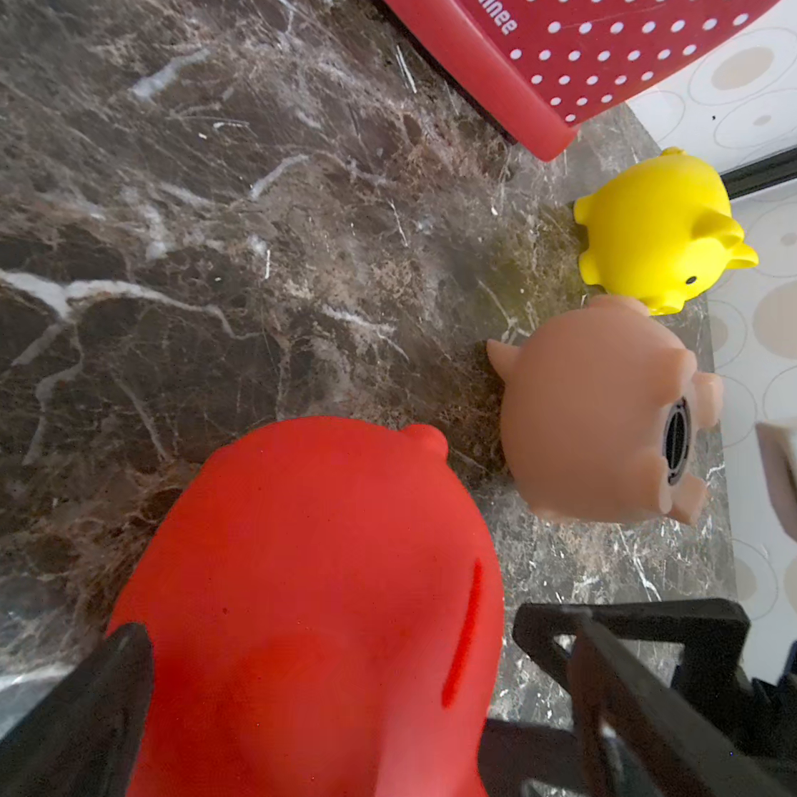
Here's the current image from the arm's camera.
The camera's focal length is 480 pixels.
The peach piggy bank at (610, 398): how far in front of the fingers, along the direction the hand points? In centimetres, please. Approximately 15.0 cm
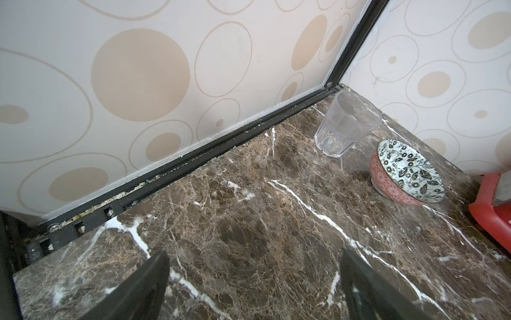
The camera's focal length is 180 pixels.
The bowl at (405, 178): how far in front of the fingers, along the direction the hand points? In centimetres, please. Approximately 22.3 cm
